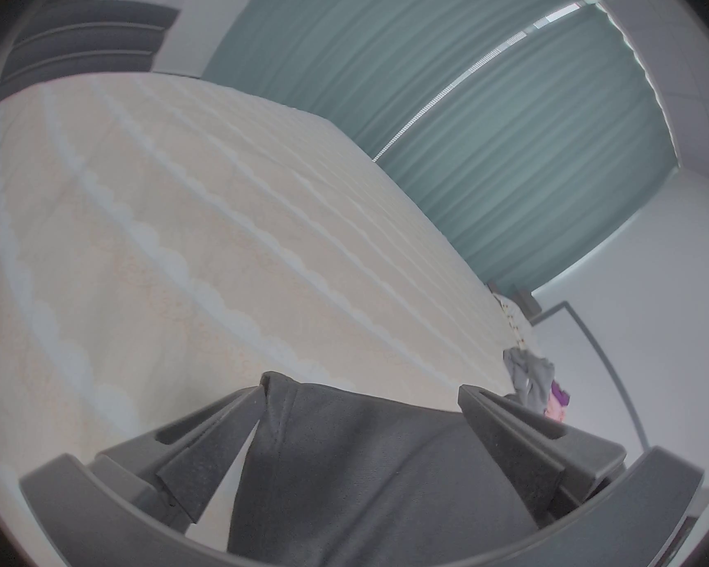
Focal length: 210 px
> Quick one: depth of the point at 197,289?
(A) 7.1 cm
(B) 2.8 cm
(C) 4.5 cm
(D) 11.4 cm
D
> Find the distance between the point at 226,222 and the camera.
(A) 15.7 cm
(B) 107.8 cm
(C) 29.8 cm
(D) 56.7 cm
A
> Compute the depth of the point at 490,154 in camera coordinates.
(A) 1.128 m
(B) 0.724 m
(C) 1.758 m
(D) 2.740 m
A
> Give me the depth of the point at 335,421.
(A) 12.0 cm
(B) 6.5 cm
A
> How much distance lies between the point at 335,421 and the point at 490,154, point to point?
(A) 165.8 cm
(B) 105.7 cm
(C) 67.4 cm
A
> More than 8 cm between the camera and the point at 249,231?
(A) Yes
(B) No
A
